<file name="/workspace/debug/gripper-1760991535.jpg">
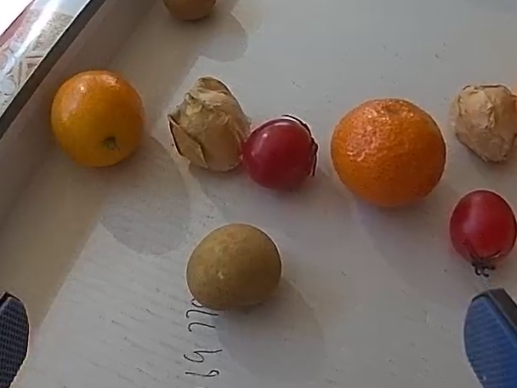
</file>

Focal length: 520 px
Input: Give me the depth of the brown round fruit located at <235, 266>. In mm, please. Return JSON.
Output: {"result_mm": 145}
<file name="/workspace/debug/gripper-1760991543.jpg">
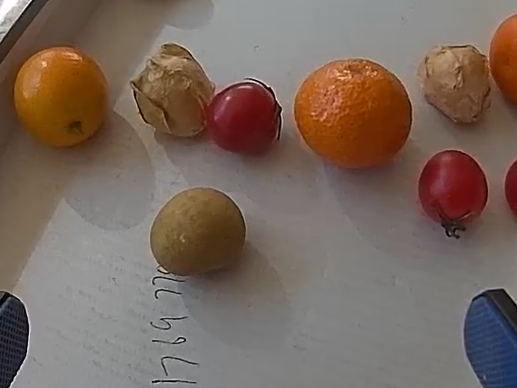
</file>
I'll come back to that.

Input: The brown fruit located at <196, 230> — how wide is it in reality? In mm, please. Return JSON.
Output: {"result_mm": 28}
